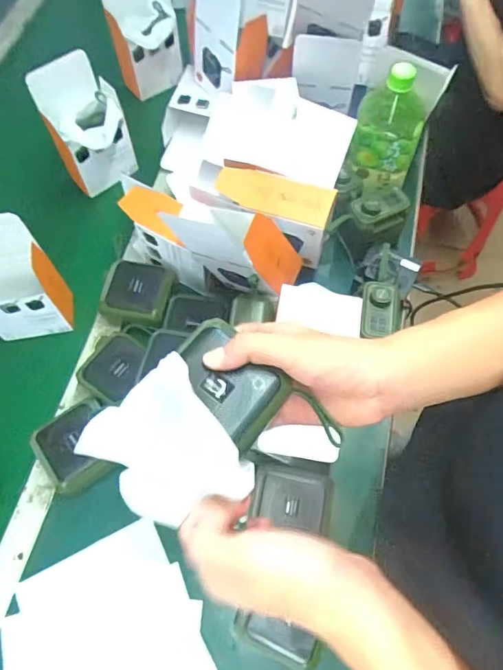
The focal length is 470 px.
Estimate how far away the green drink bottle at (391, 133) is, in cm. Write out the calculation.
Endpoints: (403, 61), (375, 188)
Actual span ≈ 17.7 cm
Apparent span = √((403 − 375)² + (188 − 61)²) = 130 px
Distance from the camera = focal length × actual span ÷ apparent span = 470 × 17.7 ÷ 130 = 64.0 cm
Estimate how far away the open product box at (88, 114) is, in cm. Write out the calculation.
Endpoints: (54, 59), (116, 184)
Actual span ≈ 21.2 cm
Apparent span = √((116 − 54)² + (184 − 59)²) = 140 px
Distance from the camera = focal length × actual span ÷ apparent span = 470 × 21.2 ÷ 140 = 71.2 cm
